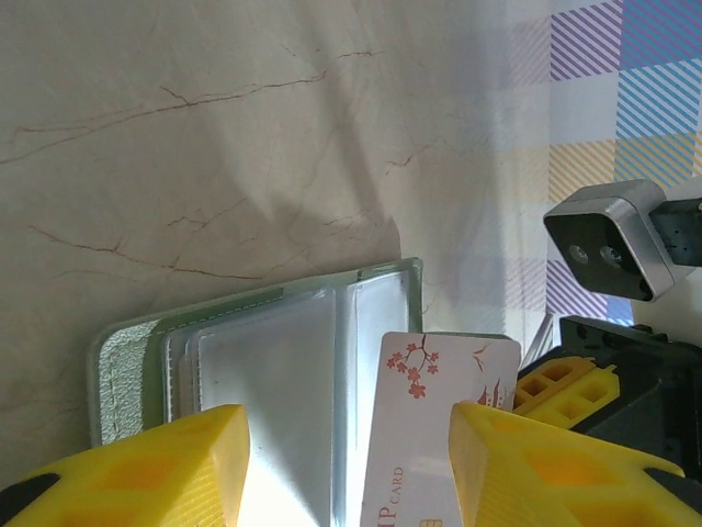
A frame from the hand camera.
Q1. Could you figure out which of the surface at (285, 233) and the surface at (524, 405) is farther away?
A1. The surface at (524, 405) sits farther back.

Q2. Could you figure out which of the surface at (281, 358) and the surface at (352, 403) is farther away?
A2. The surface at (352, 403) sits farther back.

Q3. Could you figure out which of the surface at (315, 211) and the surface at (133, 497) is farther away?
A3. The surface at (315, 211) sits farther back.

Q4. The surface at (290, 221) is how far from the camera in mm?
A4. Somewhere near 139 mm.

